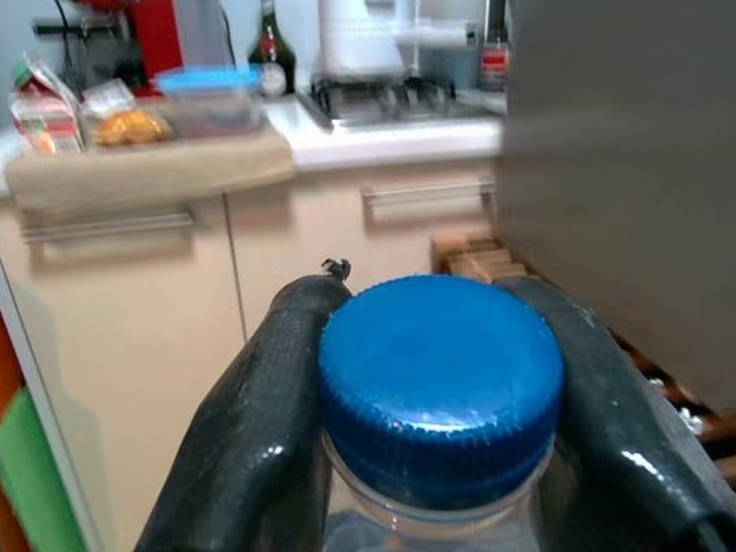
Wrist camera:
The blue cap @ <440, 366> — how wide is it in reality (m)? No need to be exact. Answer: Around 0.03 m, I'd say.
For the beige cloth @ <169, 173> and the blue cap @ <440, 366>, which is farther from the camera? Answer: That's the beige cloth.
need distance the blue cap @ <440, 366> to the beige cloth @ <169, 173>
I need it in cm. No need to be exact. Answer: That's roughly 63 cm.
